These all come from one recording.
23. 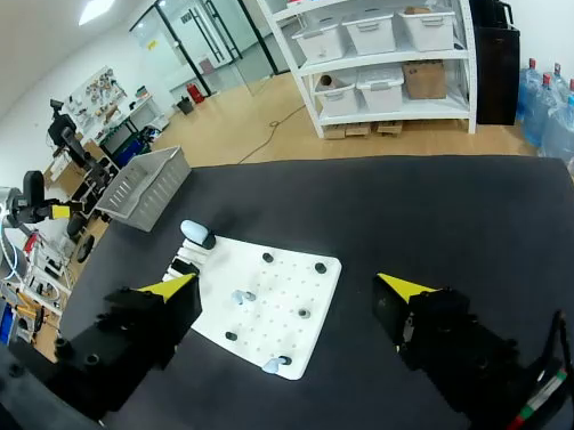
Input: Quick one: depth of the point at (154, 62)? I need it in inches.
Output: ~134.0 in
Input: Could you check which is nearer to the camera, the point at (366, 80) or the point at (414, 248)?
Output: The point at (414, 248)
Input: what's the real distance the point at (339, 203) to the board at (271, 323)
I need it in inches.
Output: ~7.7 in
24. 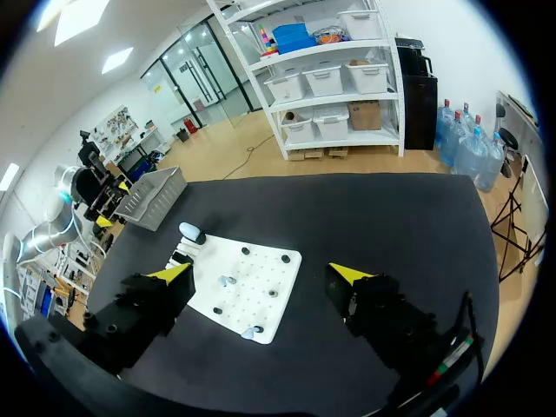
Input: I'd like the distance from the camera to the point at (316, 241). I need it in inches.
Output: ~11.6 in
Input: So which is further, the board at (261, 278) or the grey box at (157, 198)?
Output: The grey box
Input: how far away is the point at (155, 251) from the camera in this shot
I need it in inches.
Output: ~17.3 in
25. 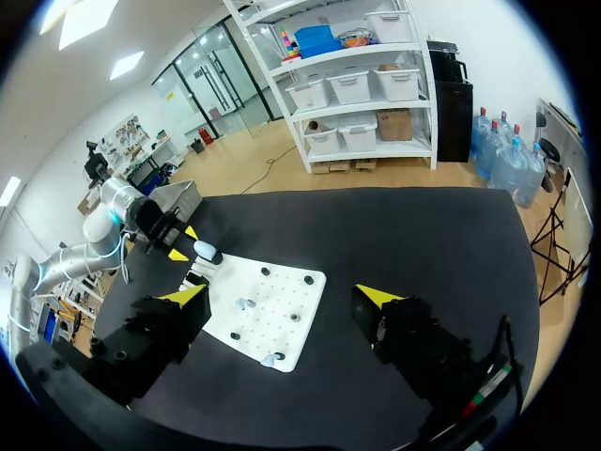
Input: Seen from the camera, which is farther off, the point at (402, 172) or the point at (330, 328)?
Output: The point at (402, 172)
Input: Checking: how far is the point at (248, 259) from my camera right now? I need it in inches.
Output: ~14.3 in
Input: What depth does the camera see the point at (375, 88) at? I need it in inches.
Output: ~47.5 in
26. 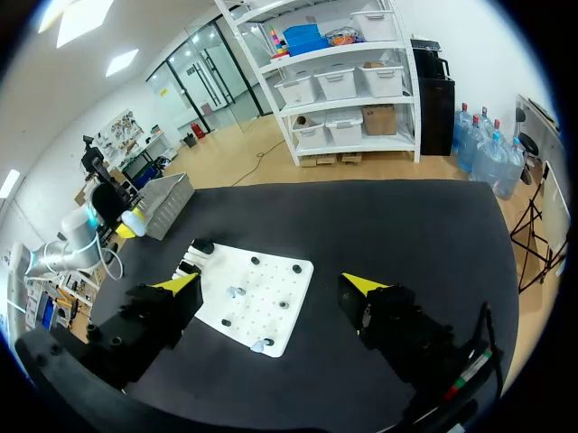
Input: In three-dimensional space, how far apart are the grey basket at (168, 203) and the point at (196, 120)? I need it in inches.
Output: ~164.7 in
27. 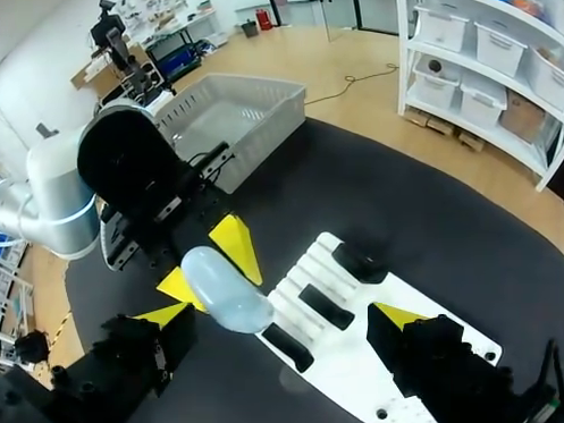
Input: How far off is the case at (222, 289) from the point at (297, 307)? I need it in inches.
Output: ~7.3 in
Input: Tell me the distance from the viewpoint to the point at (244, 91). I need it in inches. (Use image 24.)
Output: ~122.5 in
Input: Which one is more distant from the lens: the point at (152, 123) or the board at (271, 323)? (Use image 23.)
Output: The point at (152, 123)
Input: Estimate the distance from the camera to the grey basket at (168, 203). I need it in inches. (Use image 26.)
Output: ~20.6 in
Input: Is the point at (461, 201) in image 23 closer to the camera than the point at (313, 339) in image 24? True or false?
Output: False
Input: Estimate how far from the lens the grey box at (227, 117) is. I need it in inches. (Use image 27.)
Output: ~21.1 in
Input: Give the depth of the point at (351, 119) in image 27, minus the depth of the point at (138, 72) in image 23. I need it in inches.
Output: -67.2 in
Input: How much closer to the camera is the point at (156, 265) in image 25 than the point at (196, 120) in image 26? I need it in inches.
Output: 131.0 in
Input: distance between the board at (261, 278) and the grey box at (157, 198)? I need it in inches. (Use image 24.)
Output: ~16.8 in
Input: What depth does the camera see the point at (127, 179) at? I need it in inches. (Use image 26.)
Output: ~101.8 in
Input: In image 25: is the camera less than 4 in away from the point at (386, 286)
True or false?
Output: False
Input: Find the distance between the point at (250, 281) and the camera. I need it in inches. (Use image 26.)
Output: ~12.0 in
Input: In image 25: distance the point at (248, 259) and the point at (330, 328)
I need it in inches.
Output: ~7.9 in
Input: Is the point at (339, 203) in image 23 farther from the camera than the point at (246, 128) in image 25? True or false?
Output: False
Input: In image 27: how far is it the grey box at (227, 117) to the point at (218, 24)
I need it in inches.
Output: ~159.1 in
